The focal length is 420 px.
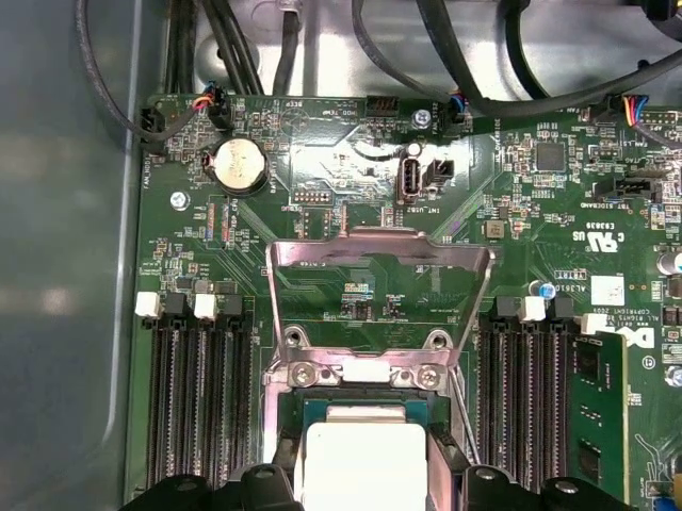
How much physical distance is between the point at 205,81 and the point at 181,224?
0.224ft

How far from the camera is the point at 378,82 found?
0.183 meters

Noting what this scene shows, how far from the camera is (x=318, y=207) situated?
166 mm

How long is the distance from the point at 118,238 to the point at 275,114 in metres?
0.077

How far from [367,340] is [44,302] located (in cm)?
10.5

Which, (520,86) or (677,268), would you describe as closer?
(677,268)

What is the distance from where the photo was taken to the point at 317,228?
16.6cm

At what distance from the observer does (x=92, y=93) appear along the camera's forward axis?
0.451ft

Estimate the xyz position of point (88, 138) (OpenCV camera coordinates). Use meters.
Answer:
(-0.082, -0.040, 0.136)

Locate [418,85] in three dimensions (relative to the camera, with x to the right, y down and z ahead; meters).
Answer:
(0.029, -0.066, 0.159)

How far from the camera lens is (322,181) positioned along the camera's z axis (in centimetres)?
16.7

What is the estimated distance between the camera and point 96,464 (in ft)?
0.475

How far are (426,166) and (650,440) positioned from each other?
0.448ft

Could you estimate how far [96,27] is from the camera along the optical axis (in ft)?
0.451

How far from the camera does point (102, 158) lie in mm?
144

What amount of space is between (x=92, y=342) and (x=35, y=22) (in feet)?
0.313

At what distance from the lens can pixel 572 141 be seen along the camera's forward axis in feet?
0.551

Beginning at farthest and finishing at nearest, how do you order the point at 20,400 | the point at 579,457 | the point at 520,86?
1. the point at 520,86
2. the point at 579,457
3. the point at 20,400

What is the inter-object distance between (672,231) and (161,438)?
0.703ft

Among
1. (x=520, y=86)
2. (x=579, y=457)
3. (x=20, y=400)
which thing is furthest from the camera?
(x=520, y=86)

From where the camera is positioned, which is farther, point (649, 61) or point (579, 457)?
point (649, 61)

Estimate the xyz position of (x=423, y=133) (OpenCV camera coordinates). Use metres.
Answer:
(0.033, -0.051, 0.168)

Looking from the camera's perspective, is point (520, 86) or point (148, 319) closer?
point (148, 319)
